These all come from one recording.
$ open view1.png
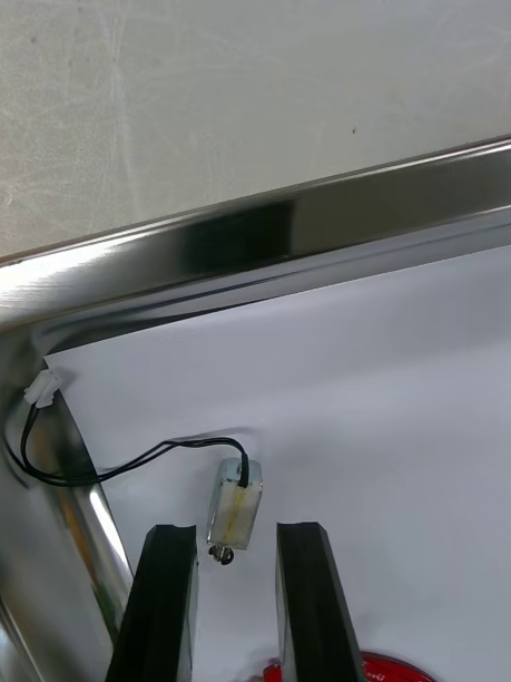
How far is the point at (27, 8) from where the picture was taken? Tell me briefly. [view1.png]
89 mm from the camera.

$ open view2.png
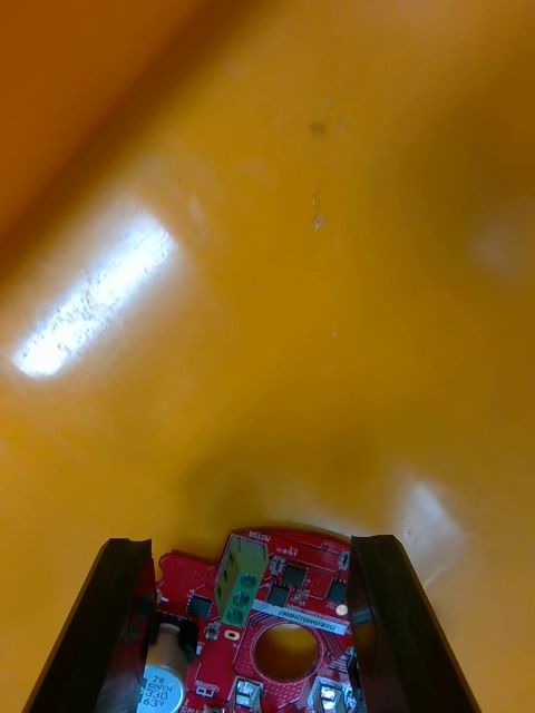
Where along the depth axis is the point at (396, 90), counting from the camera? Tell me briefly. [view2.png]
Somewhere near 94 mm.

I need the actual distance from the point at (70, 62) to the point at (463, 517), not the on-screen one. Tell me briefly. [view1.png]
Estimated: 155 mm.

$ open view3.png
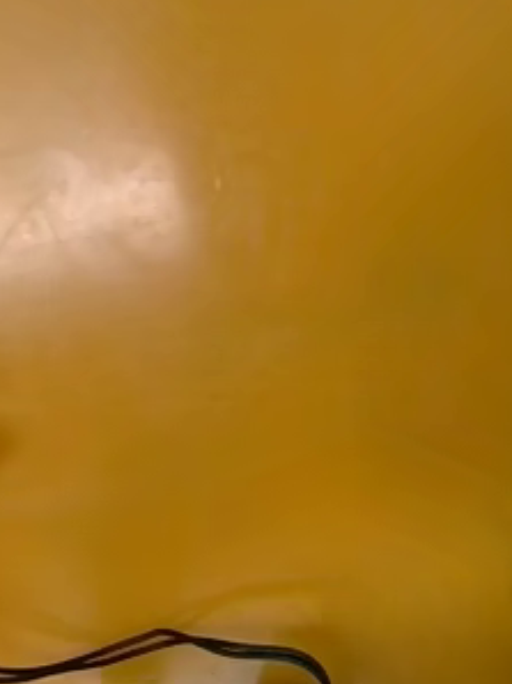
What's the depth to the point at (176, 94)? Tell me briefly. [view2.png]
95 mm or so.

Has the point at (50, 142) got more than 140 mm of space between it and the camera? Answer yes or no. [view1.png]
no

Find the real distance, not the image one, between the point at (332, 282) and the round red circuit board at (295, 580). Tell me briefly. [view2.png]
Looks like 83 mm.

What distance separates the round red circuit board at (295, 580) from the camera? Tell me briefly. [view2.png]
Roughly 121 mm from the viewpoint.

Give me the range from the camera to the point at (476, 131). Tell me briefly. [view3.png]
Looks like 99 mm.

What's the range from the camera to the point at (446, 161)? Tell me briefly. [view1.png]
About 74 mm.

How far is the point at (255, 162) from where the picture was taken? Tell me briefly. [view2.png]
The depth is 98 mm.

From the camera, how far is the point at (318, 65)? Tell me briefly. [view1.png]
The depth is 95 mm.

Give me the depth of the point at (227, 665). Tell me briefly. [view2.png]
About 124 mm from the camera.

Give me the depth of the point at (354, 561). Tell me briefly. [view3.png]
The depth is 110 mm.

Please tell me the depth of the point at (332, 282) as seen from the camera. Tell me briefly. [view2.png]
Estimated at 105 mm.

